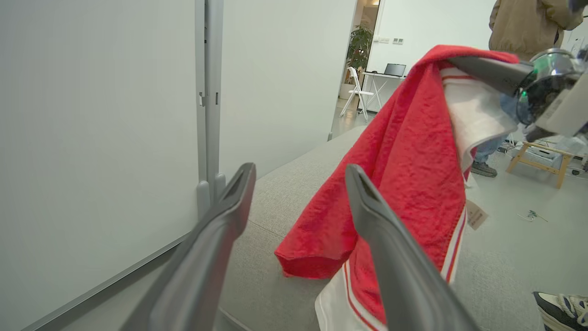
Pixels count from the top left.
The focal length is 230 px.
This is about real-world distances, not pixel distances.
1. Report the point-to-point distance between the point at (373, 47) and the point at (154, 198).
approximately 4203 millimeters
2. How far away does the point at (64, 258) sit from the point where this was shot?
approximately 414 millimeters
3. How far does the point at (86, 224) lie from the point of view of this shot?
approximately 436 millimeters
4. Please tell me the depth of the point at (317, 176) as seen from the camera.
approximately 521 millimeters
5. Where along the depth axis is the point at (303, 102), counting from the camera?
approximately 1071 millimeters
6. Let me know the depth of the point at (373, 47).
approximately 3824 millimeters
